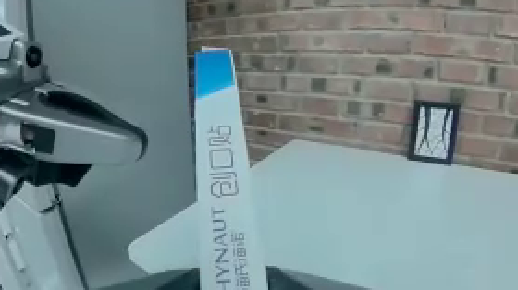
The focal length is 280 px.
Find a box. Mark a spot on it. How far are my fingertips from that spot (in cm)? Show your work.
Where the fingertips would meet: at (221, 267), depth ≈ 10.7 cm
Box: at (224, 211), depth ≈ 11.1 cm
Ahead = object depth - fingertip depth = 11.1 - 10.7 = 0.4 cm
Right of the fingertips ≈ 0.1 cm
Down from the fingertips ≈ -2.3 cm
Straight-line distance = √(ahead² + right² + down²) = √(0.4² + 0.1² + (-2.3)²) = 2.3 cm
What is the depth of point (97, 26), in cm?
61.3
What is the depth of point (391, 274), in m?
0.308
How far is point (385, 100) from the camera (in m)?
0.681
